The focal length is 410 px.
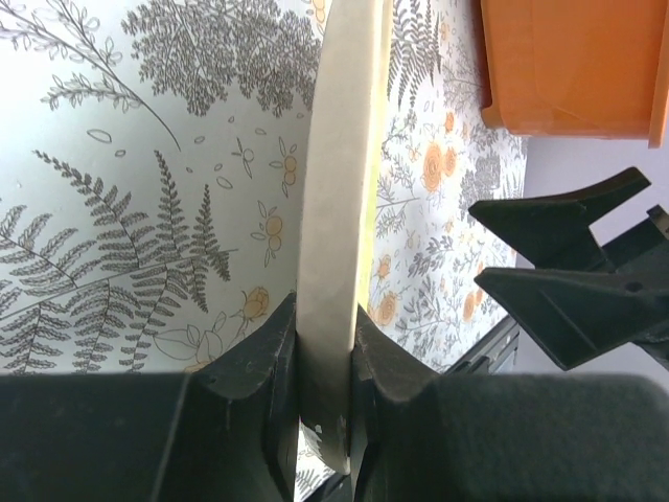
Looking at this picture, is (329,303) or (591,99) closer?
(329,303)

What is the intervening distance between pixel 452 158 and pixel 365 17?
34.7 centimetres

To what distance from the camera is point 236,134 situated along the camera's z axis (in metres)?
0.20

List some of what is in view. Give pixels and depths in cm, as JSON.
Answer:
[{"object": "plate", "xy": [340, 209], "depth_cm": 9.4}]

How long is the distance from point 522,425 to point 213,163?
183 millimetres

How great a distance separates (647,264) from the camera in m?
0.25

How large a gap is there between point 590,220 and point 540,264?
5.0 cm

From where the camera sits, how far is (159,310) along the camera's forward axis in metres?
0.18

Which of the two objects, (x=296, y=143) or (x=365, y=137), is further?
(x=296, y=143)

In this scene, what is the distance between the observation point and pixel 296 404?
10.2 cm

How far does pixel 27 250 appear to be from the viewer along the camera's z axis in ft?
0.45

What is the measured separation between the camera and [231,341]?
0.706 ft

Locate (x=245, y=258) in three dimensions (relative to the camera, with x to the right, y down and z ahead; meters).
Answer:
(-0.043, 0.002, 0.215)

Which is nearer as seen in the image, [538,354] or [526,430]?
[526,430]

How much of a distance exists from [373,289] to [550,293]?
0.420 feet

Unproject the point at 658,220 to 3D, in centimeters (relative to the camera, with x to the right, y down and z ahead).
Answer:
(22.4, -2.3, 27.4)

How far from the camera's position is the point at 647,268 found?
25.1 centimetres

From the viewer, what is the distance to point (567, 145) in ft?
2.18
